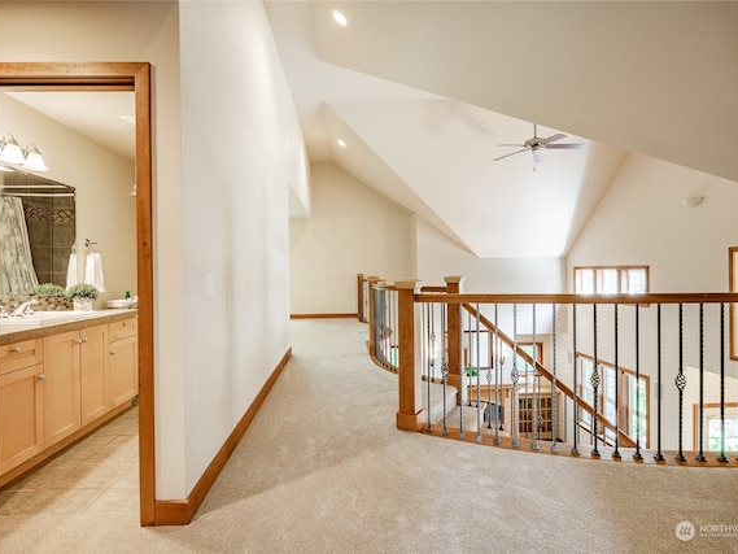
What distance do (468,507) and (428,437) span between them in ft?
2.67

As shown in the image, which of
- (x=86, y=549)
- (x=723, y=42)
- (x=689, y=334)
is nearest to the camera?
(x=86, y=549)

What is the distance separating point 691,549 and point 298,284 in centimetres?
852

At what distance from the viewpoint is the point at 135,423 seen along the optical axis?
308cm

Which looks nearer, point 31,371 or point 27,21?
point 27,21

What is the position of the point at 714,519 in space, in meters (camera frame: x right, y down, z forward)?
(1.59, 1.12, 1.81)

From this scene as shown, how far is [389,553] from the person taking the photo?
1569 mm

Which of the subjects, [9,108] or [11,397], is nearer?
[11,397]

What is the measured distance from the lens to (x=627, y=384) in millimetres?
7822

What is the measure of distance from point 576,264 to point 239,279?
8.63m

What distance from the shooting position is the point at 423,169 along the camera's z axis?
685 centimetres

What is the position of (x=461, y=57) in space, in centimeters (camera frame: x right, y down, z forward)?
(75, -180, 314)

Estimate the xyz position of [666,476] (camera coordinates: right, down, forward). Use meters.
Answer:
(1.65, 1.11, 2.17)

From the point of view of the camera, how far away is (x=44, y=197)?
315 centimetres

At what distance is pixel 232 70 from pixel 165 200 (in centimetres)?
145

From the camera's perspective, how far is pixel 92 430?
289 cm

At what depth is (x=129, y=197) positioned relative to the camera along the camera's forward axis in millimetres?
4168

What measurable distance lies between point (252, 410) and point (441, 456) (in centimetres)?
146

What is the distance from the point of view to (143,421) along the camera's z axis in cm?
171

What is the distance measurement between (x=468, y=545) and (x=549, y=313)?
909 centimetres

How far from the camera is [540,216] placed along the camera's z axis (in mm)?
7968

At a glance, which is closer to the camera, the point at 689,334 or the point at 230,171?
the point at 230,171

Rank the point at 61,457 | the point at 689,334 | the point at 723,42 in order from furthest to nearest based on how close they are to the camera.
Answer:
1. the point at 689,334
2. the point at 61,457
3. the point at 723,42
